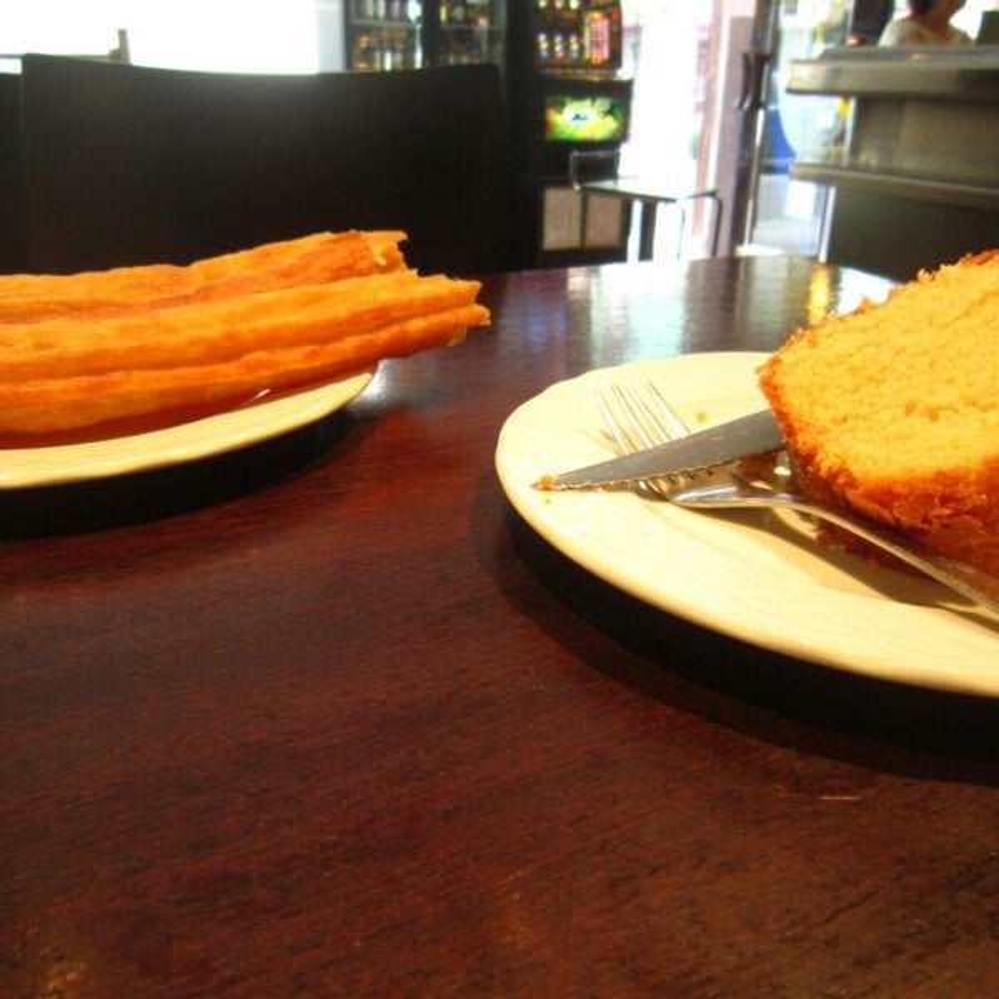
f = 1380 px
How far are pixel 468,696 and the cake slice at 903,410 from each other (centimeters)?
Answer:
Roughly 18.0 cm
How far are the butter knife at 678,453 and pixel 227,470 from each other (centimeters)?
Answer:
Roughly 16.5 cm
How far are pixel 443,668 and pixel 64,776 from each other (centimeters)?
Answer:
Roughly 11.3 cm
The butter knife — depth (centimeters)?
Answer:
Roughly 46.4 cm
